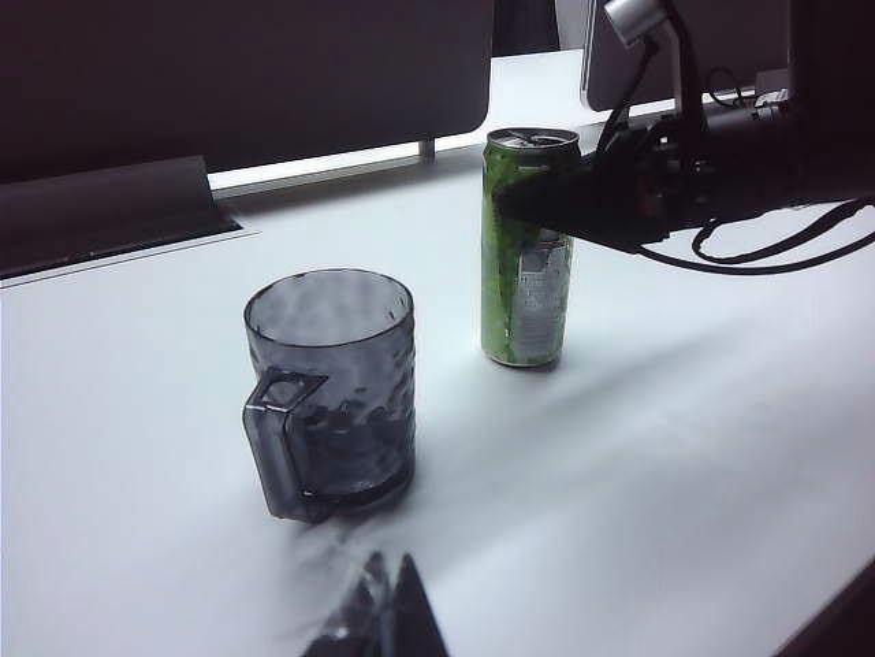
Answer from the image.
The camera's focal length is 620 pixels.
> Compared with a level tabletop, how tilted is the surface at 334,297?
roughly 88°
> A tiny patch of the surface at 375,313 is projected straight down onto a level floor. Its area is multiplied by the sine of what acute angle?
roughly 2°
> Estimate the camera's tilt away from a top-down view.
roughly 60°
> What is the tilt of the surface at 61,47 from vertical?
roughly 4°
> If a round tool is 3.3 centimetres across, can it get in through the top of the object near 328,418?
yes
